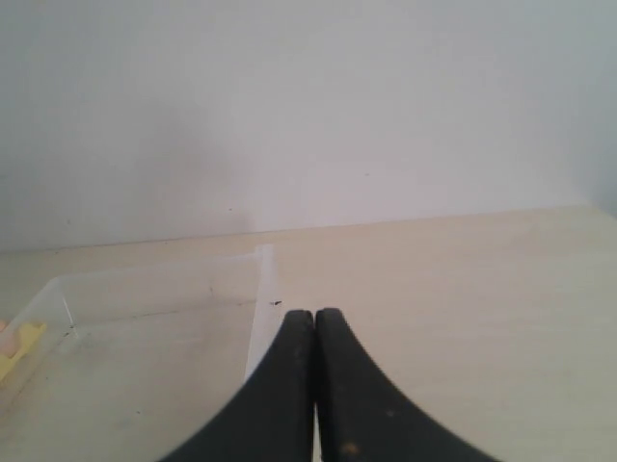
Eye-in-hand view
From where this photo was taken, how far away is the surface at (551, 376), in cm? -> approx. 37.9 centimeters
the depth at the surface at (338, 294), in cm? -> approx. 52.4 centimeters
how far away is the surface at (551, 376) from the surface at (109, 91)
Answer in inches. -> approx. 22.7 inches
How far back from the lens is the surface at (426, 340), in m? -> approx. 0.436 meters
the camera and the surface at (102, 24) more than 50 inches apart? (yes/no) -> no
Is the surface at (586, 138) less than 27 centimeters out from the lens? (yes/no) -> no
